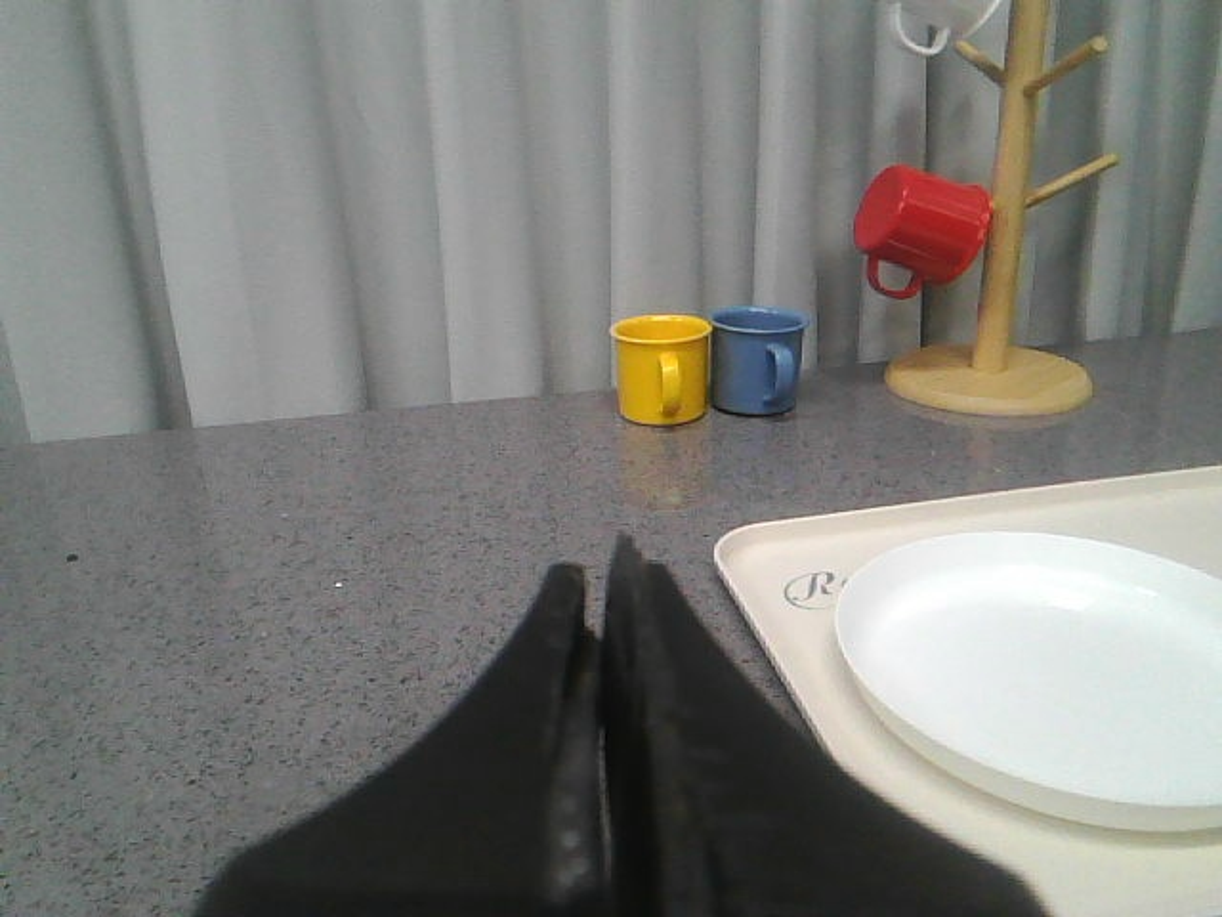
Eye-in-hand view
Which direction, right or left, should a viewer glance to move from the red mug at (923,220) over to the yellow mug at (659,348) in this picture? Left.
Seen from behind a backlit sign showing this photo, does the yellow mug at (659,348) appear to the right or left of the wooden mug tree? Right.
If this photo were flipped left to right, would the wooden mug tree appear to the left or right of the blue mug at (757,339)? Left.
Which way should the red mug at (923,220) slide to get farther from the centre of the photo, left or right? Right.
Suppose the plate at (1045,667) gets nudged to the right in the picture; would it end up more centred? No.
